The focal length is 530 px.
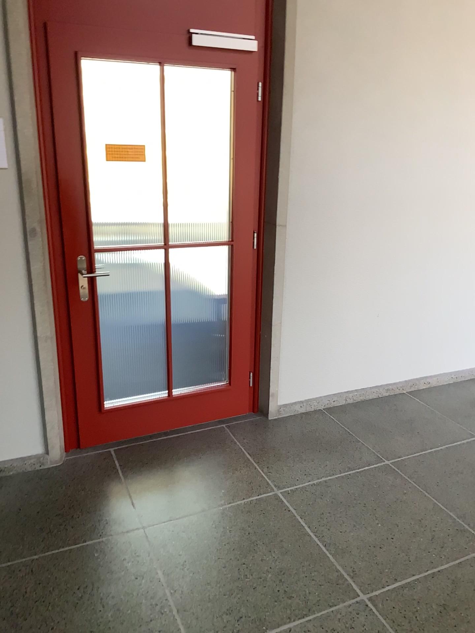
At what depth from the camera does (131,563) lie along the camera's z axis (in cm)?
211

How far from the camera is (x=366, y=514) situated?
2.44 m

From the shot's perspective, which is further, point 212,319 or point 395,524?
point 212,319

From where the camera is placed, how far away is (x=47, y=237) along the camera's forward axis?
2529 mm

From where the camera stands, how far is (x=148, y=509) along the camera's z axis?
2.43 meters

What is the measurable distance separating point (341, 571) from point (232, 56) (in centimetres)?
243

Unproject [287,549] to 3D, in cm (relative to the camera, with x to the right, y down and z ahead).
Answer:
(21, 100, 221)

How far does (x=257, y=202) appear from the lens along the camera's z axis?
292 centimetres

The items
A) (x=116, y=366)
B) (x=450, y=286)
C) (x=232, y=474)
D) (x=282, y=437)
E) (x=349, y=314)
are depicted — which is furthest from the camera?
(x=450, y=286)

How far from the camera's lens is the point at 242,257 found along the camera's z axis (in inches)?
118

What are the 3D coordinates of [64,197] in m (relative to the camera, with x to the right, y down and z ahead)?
(-0.82, -0.54, 2.53)

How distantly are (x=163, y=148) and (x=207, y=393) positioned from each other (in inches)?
56.1

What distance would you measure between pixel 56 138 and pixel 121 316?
930 mm

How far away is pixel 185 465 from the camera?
279cm

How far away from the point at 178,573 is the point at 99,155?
1.87 metres

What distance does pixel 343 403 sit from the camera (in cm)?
348

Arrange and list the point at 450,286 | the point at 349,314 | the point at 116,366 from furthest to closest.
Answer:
the point at 450,286 → the point at 349,314 → the point at 116,366

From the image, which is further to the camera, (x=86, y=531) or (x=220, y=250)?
(x=220, y=250)

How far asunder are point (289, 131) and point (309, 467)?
1792mm

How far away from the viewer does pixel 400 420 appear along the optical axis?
3.28 metres

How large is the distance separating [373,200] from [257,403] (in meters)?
1.43

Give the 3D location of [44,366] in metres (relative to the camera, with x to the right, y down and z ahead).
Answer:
(-0.95, 0.28, 2.61)

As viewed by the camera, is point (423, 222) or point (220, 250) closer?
point (220, 250)
